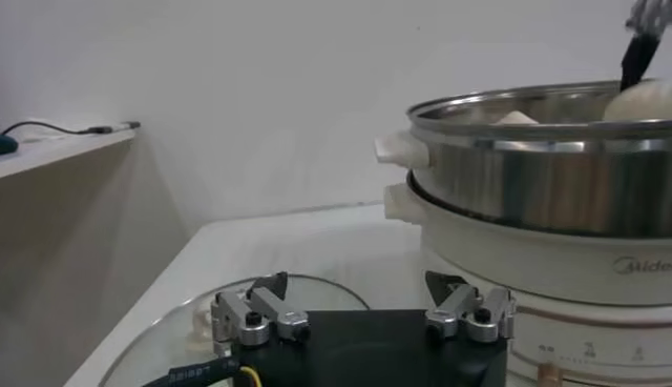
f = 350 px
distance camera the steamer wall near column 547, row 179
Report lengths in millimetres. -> 226
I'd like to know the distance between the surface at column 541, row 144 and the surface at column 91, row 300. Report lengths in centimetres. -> 95.3
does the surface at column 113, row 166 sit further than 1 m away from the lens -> No.
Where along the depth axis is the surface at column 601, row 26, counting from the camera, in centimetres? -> 60.5
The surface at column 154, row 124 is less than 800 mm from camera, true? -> Yes.
